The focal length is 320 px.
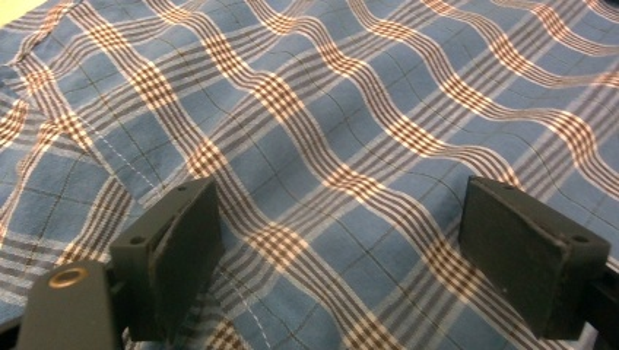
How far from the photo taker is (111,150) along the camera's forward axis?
10.2cm

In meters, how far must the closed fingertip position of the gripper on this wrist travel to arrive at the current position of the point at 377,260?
0.029

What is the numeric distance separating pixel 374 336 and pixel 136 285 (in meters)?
0.065

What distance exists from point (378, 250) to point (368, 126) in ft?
0.222

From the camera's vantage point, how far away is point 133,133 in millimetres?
106

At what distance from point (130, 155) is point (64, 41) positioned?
0.087m

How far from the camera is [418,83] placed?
0.510ft

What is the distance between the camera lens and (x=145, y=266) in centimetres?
6.3

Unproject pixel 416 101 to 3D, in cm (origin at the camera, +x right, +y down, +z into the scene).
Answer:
(5.3, -3.6, 15.3)

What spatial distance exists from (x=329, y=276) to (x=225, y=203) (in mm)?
41

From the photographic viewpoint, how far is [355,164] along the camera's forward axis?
133mm

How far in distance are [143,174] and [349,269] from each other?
74 mm

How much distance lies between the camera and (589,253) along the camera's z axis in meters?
0.062

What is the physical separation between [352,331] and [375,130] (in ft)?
0.284

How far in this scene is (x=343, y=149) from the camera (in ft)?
0.443

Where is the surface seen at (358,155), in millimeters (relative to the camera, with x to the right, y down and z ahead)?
(22, -8, 136)

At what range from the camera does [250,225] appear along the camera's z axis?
106mm

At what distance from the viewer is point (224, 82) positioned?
5.33 inches

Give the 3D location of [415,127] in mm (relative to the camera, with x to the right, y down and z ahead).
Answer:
(50, -22, 148)
